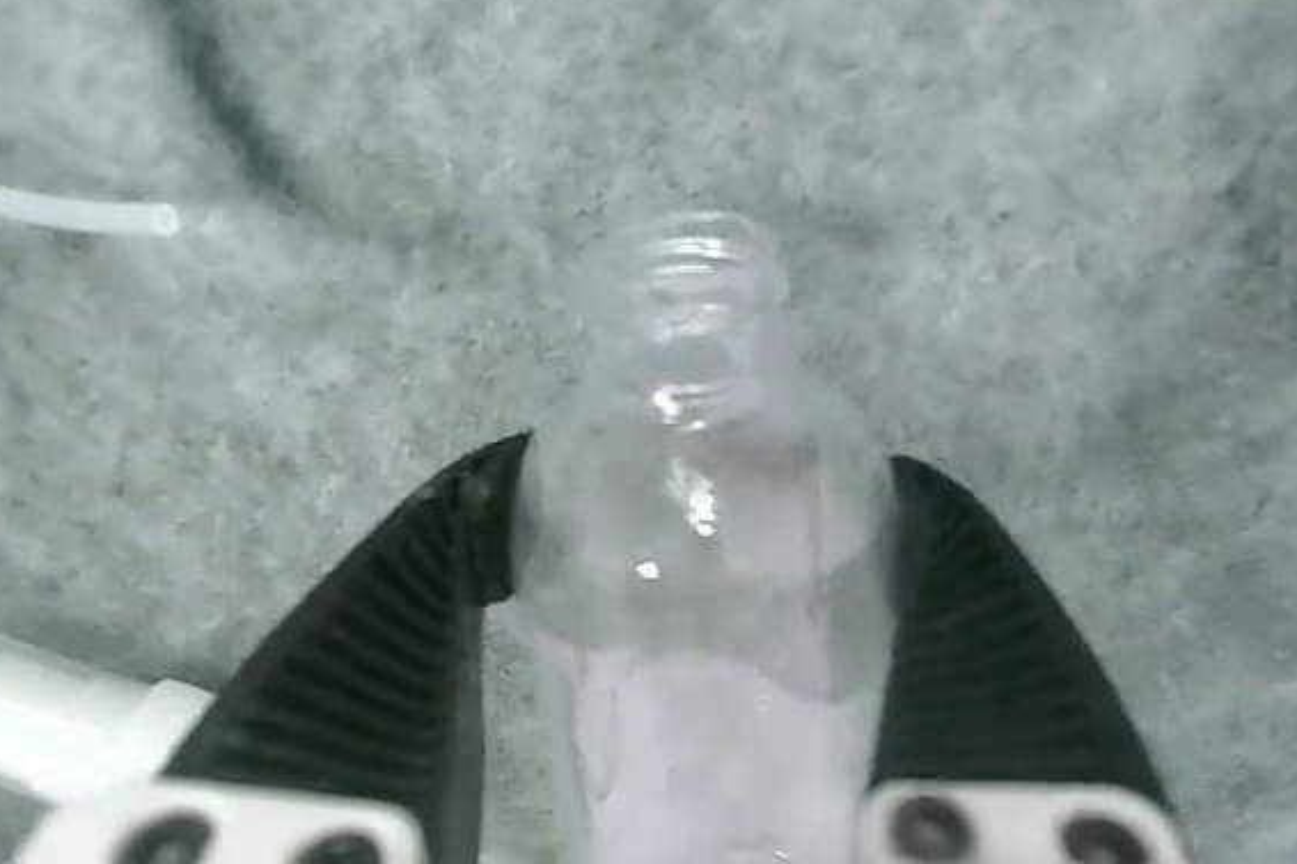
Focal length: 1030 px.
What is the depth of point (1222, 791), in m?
0.157
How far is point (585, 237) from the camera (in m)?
0.121
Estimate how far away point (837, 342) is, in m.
0.125
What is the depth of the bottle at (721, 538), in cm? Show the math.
True size ≈ 4.4 cm
Endpoints: (514, 538), (892, 538)
Size in pixels = 892 − 514 = 378 px
Distance from the camera = focal length × true size / size in pixels = 1030 × 4.4 / 378 = 12.0 cm
